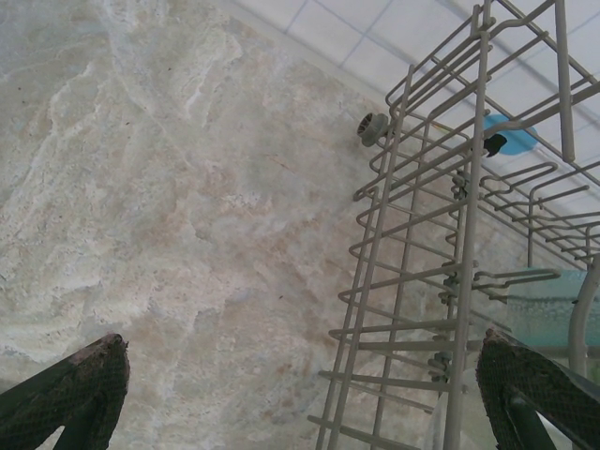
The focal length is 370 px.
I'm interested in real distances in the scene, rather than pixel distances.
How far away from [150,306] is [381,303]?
0.658 ft

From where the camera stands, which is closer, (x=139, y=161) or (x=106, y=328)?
(x=106, y=328)

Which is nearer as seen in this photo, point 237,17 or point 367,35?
point 237,17

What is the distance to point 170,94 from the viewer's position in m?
0.31

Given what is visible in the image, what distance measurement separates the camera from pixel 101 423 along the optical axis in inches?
3.28

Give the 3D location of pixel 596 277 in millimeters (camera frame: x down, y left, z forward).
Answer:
(18, -109, 133)

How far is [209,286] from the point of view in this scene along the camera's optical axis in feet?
0.91

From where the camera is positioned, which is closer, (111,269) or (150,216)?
(111,269)

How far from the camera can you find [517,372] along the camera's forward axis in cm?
7.8

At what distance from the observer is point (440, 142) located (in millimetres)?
411

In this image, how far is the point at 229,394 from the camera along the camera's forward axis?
261 mm

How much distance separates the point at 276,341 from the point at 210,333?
0.05 metres

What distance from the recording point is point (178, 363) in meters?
0.25

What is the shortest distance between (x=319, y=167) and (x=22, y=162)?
23.7 centimetres

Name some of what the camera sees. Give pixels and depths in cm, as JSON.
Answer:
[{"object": "teal cup", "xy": [553, 309], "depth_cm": 31.6}]

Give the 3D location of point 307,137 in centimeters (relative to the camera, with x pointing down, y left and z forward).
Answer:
(-8.8, -0.8, 36.3)

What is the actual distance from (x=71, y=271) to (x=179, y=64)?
0.20m

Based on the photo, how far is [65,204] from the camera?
0.25 metres
